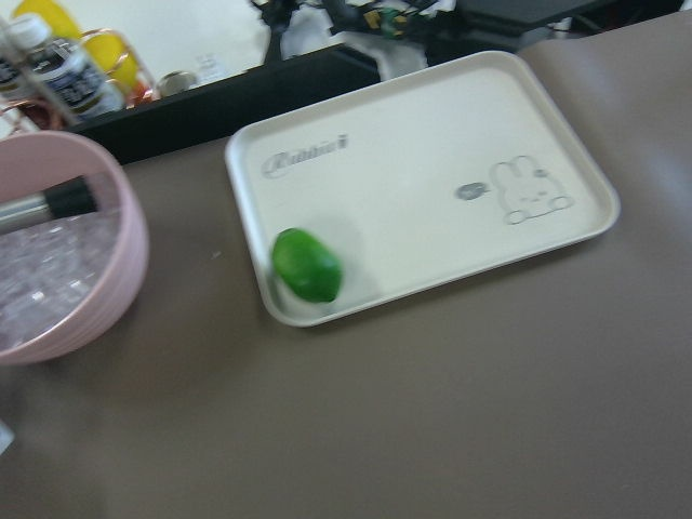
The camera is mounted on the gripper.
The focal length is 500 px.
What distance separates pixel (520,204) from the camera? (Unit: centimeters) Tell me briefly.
Looking through the camera, pixel (520,204) is about 43.7 cm away.
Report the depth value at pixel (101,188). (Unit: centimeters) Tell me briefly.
In camera coordinates, pixel (101,188) has a depth of 41.3 cm.
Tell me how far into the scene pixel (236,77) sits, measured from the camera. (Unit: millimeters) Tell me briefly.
Measured from the camera, pixel (236,77) is 485 mm away.
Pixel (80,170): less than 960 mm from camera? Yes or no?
Yes
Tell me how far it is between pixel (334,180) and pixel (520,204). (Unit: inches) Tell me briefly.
Straight-line distance, pixel (334,180) to pixel (520,204): 6.6 in.
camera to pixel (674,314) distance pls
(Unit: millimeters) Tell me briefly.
The depth of pixel (674,314) is 383 mm.
